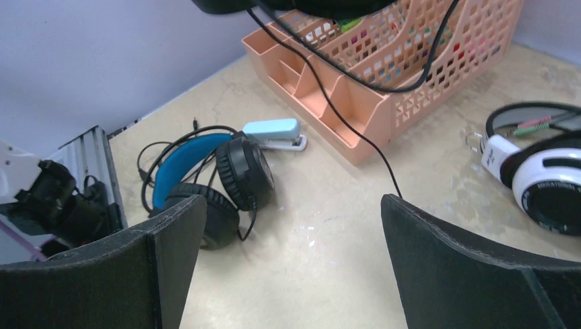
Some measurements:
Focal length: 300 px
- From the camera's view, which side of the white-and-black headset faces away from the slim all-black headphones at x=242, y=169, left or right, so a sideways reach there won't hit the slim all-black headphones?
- Right.
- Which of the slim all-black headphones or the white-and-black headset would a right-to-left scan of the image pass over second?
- The slim all-black headphones.
